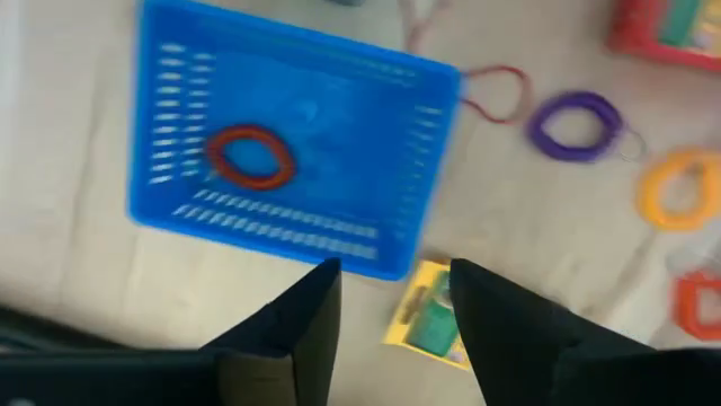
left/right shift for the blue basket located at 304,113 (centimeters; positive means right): -5
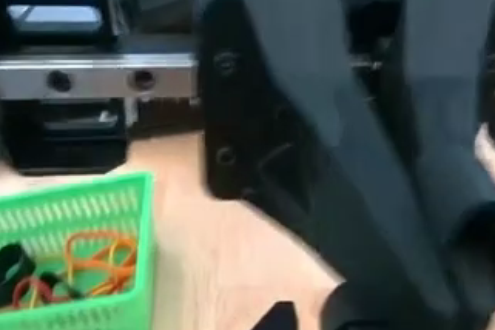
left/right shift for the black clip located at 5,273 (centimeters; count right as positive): -20
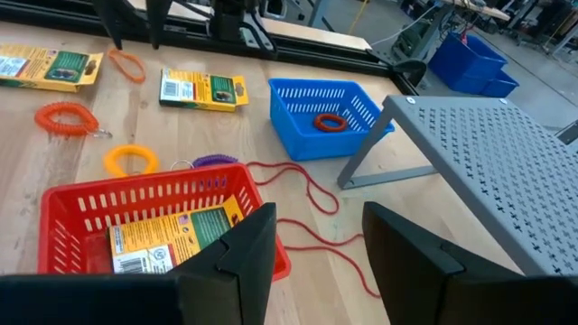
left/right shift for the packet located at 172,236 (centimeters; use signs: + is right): -11
